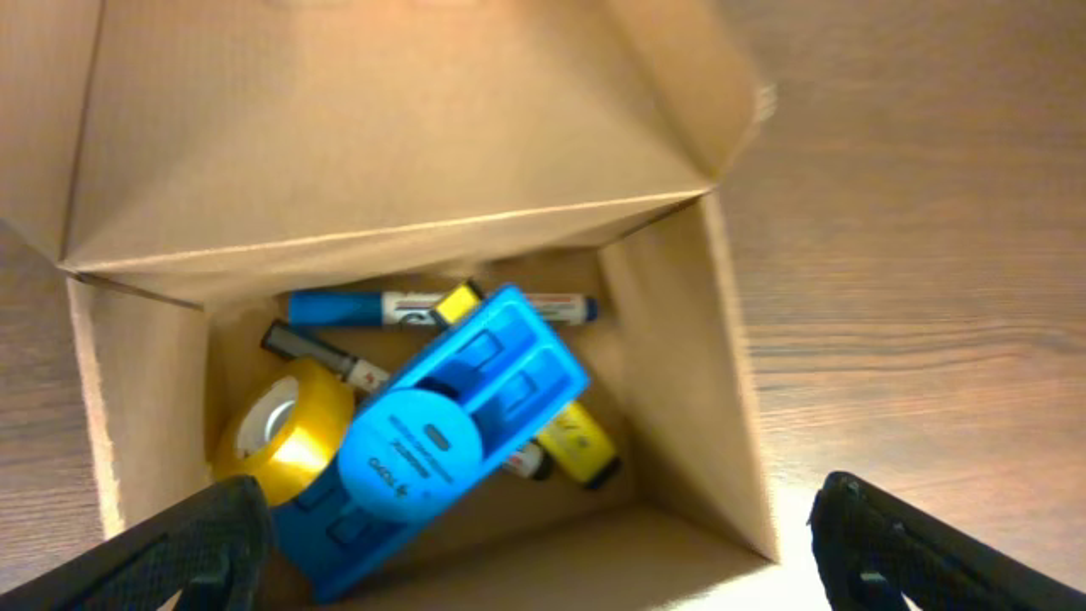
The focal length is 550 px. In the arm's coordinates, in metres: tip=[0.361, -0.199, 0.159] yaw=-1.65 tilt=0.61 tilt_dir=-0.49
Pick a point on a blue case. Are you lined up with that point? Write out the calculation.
Blue case: pixel (492, 381)
Where the gripper would land, going straight down: (457, 425)
Error right in the image ≈ 0.014 m
Error up in the image ≈ 0.017 m
Image right, in the arm's axes = (cos(yaw), sin(yaw)) = (cos(-1.65), sin(-1.65)) = (-0.079, -0.997)
Image up, in the arm's axes = (-sin(yaw), cos(yaw)) = (0.997, -0.079)
Move = error right × image right + error up × image up = 0.014 × (-0.079, -0.997) + 0.017 × (0.997, -0.079) = (0.016, -0.015) m
Target = tip + move = (0.361, -0.199) + (0.016, -0.015) = (0.377, -0.214) m
Length of the move = √(0.016² + (-0.015)²) = 0.022 m
Lined up (within 0.02 m)? 0.022 ≥ 0.02, so no
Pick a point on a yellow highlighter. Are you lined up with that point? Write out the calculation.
Yellow highlighter: pixel (574, 440)
Where the gripper would land, going straight down: (457, 425)
Error right in the image ≈ 0.057 m
Error up in the image ≈ -0.012 m
Image right, in the arm's axes = (cos(yaw), sin(yaw)) = (cos(-1.65), sin(-1.65)) = (-0.079, -0.997)
Image up, in the arm's axes = (-sin(yaw), cos(yaw)) = (0.997, -0.079)
Move = error right × image right + error up × image up = 0.057 × (-0.079, -0.997) + (-0.012) × (0.997, -0.079) = (-0.016, -0.056) m
Target = tip + move = (0.361, -0.199) + (-0.016, -0.056) = (0.345, -0.255) m
Length of the move = √((-0.016)² + (-0.056)²) = 0.058 m
Lined up (within 0.02 m)? 0.058 ≥ 0.02, so no
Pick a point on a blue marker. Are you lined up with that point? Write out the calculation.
Blue marker: pixel (323, 308)
Where the gripper would land, going straight down: (457, 425)
Error right in the image ≈ -0.053 m
Error up in the image ≈ 0.046 m
Image right, in the arm's axes = (cos(yaw), sin(yaw)) = (cos(-1.65), sin(-1.65)) = (-0.079, -0.997)
Image up, in the arm's axes = (-sin(yaw), cos(yaw)) = (0.997, -0.079)
Move = error right × image right + error up × image up = -0.053 × (-0.079, -0.997) + 0.046 × (0.997, -0.079) = (0.050, 0.049) m
Target = tip + move = (0.361, -0.199) + (0.050, 0.049) = (0.411, -0.150) m
Length of the move = √(0.050² + 0.049²) = 0.070 m
Lined up (within 0.02 m)? 0.070 ≥ 0.02, so no
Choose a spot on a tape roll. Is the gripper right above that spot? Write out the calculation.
Tape roll: pixel (280, 440)
Where the gripper would land, going straight down: (457, 425)
Error right in the image ≈ -0.061 m
Error up in the image ≈ -0.003 m
Image right, in the arm's axes = (cos(yaw), sin(yaw)) = (cos(-1.65), sin(-1.65)) = (-0.079, -0.997)
Image up, in the arm's axes = (-sin(yaw), cos(yaw)) = (0.997, -0.079)
Move = error right × image right + error up × image up = -0.061 × (-0.079, -0.997) + (-0.003) × (0.997, -0.079) = (0.002, 0.061) m
Target = tip + move = (0.361, -0.199) + (0.002, 0.061) = (0.363, -0.138) m
Length of the move = √(0.002² + 0.061²) = 0.061 m
Lined up (within 0.02 m)? 0.061 ≥ 0.02, so no
